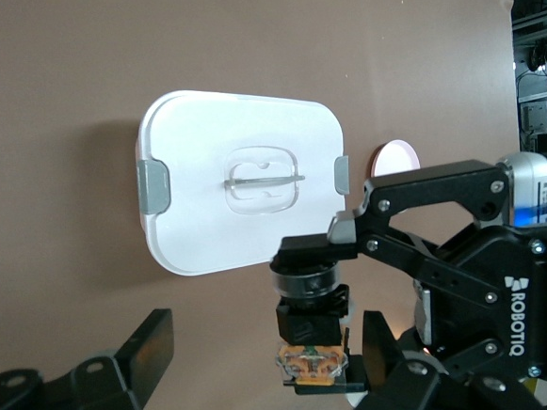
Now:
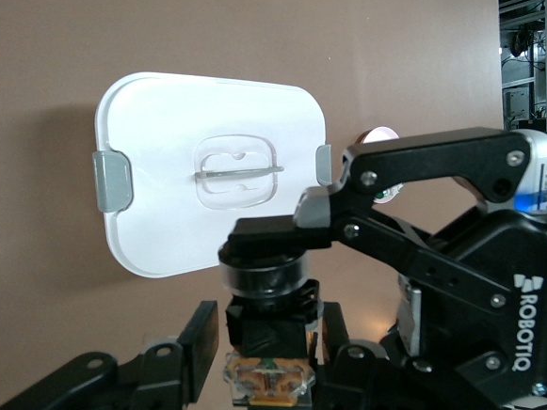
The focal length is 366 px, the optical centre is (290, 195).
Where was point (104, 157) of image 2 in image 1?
[147, 165]
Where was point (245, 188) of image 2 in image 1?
[269, 195]
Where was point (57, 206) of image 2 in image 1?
[100, 210]
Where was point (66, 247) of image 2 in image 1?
[106, 248]
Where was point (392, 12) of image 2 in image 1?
[406, 32]
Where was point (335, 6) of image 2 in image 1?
[352, 27]
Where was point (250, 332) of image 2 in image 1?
moved
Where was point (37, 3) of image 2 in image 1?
[89, 32]
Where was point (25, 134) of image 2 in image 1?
[75, 145]
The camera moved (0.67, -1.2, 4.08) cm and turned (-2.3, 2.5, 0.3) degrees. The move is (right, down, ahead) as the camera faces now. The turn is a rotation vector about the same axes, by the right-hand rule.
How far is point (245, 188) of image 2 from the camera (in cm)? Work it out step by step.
In image 1: (269, 195)
Lens distortion: small
Without the rotation = (269, 195) rotated by (2.3, -2.5, -0.3) degrees = (253, 180)
Parallax in x = 253 − 245 = 8 px, too small to triangulate
Estimated depth ≈ 49.3 cm
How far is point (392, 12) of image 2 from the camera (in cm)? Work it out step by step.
In image 1: (406, 32)
Lens distortion: small
Without the rotation = (406, 32) rotated by (2.3, -2.5, -0.3) degrees = (390, 16)
Parallax in y = 16 − 12 = 4 px, too small to triangulate
Estimated depth ≈ 89.2 cm
